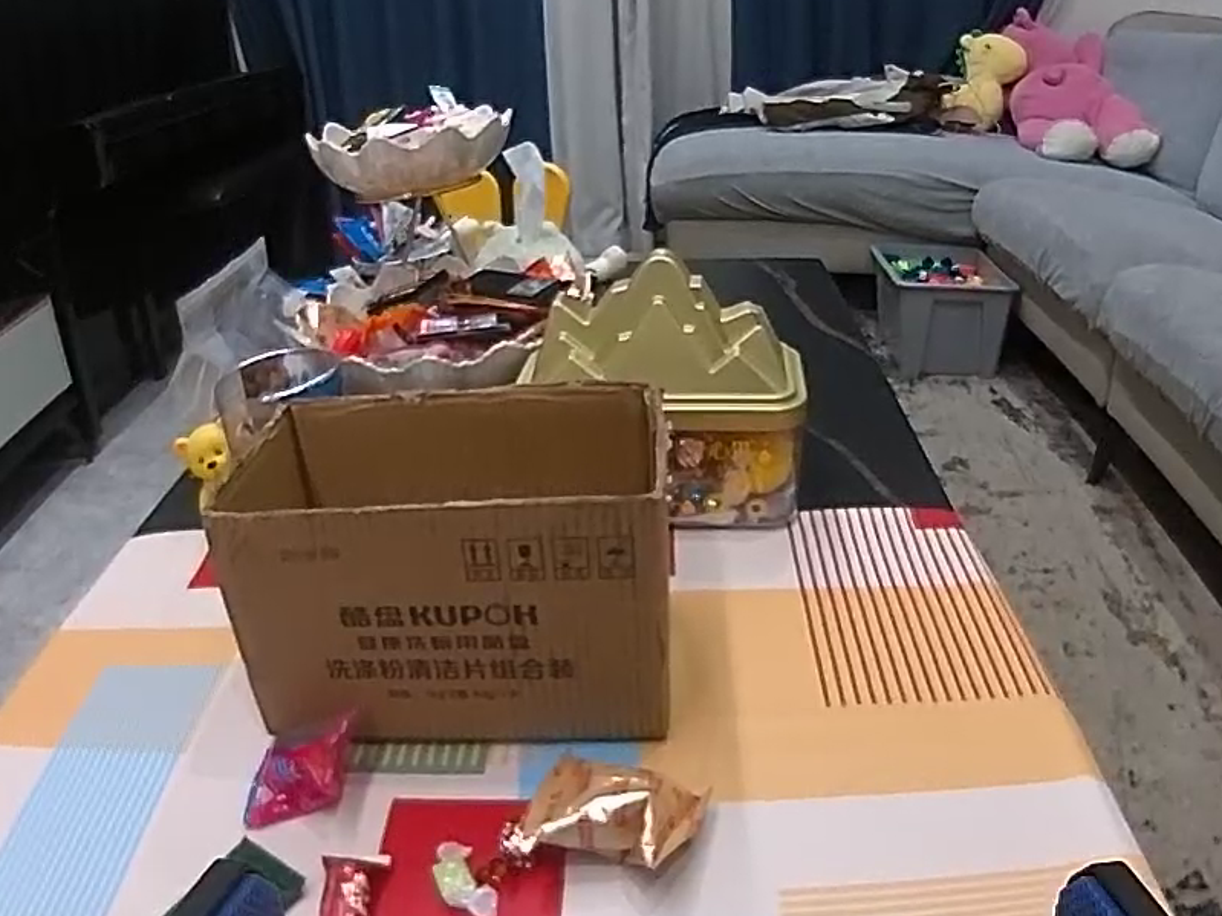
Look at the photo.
<question>If a camera held a short fixed distance away must tile images to capture a whole object, which of the open cardboard box at pixel (x=450, y=583) or the gold bag at pixel (x=618, y=808) would need more tiles?</question>
<answer>the open cardboard box</answer>
<question>Which side should I shove the pink packet at pixel (x=300, y=769) from, left or right, so it slides out of the frame across the closer side edge?</question>
<answer>right</answer>
